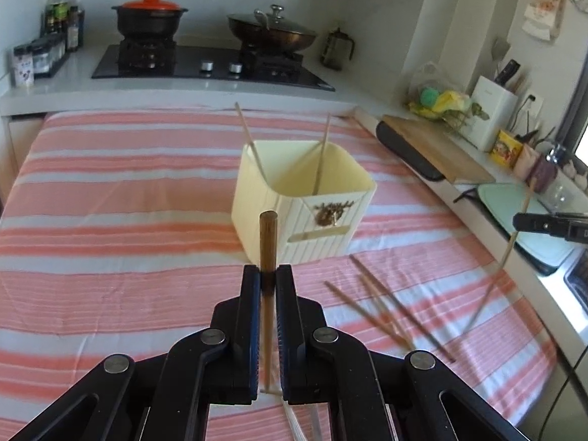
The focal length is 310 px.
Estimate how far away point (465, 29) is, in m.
0.870
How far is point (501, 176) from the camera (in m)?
0.782
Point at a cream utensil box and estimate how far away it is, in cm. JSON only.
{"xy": [316, 226], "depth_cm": 38.7}
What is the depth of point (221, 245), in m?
0.429
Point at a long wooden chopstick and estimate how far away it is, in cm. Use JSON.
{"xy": [377, 283], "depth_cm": 42.5}
